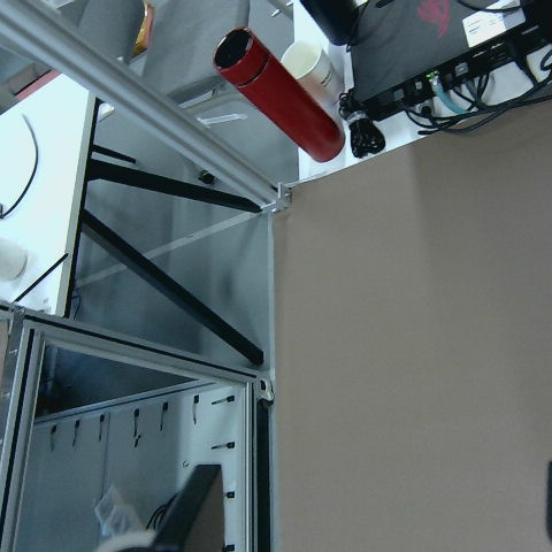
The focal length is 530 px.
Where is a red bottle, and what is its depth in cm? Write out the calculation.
Position in the image: (277, 93)
Edges: (221, 39), (337, 154)
Apparent size = sqrt((337 - 221)^2 + (154 - 39)^2) = 163 px
Physical size ≈ 21.0 cm
Distance from the camera = focal length * physical size / apparent size = 530 * 21.0 / 163 = 68.3 cm
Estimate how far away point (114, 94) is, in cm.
54.0
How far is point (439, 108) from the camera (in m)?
0.70
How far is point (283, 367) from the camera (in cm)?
68.0
